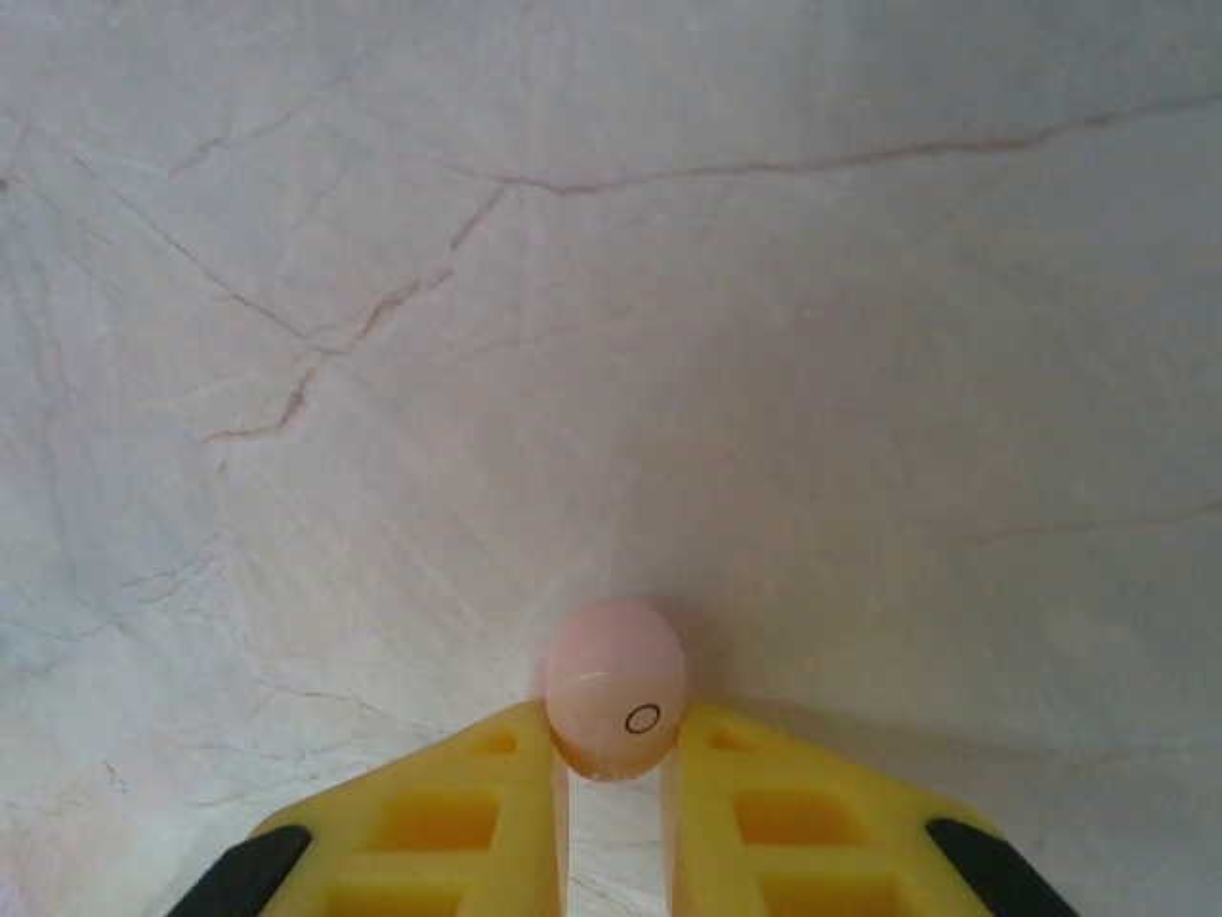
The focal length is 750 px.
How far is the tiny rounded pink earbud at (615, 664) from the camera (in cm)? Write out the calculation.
Actual span ≈ 2.0 cm
Endpoints: (615, 600), (615, 780)
Span in the image = 780 − 600 = 180 px
Depth = focal length × actual span / span in the image = 750 × 2.0 / 180 = 8.3 cm
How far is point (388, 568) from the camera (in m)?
0.109
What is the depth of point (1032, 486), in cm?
6.6
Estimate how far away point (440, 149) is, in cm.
7.5
